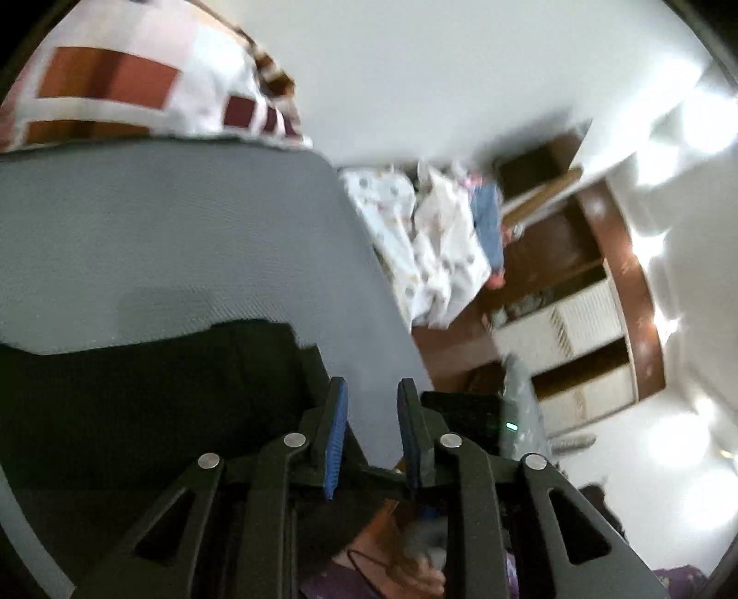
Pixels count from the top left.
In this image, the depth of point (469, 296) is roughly 0.94 m.
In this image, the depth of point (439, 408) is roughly 0.23 m.
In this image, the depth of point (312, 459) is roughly 0.07 m.
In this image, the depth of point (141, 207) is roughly 0.20 m.
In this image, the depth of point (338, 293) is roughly 0.42 m.
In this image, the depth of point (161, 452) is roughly 0.14 m.
